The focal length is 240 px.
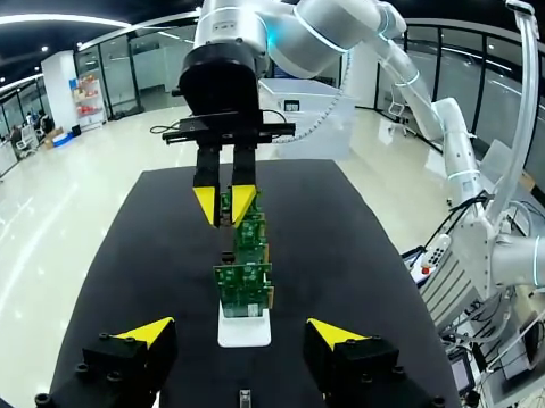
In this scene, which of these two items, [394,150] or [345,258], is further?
[394,150]

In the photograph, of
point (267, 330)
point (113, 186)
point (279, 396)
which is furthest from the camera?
point (113, 186)

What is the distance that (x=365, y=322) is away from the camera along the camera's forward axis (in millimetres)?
343

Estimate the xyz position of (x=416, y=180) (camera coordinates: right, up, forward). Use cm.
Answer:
(184.7, 35.4, 265.5)

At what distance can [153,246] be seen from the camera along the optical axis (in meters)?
0.472

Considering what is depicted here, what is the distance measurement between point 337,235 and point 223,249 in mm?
253

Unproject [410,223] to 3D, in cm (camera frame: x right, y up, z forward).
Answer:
(125.4, -13.7, 191.5)

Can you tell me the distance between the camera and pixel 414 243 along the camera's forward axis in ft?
5.580

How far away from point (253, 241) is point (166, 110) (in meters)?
5.726

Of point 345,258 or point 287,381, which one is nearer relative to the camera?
point 287,381

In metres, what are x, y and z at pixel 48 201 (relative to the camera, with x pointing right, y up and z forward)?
(-2.842, 0.146, 2.072)

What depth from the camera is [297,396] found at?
0.802 feet

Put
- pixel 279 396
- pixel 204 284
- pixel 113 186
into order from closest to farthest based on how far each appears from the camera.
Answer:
pixel 279 396
pixel 204 284
pixel 113 186

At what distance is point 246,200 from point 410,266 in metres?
0.839

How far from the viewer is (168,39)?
170.20 inches

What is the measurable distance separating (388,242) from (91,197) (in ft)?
9.187

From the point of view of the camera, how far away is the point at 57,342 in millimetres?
810

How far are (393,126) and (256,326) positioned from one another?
5.229 metres

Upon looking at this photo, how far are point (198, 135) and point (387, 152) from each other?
3.652m

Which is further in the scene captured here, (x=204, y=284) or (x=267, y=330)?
(x=204, y=284)

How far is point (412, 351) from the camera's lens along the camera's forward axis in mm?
288

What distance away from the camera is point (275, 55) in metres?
0.296

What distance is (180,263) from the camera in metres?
0.438
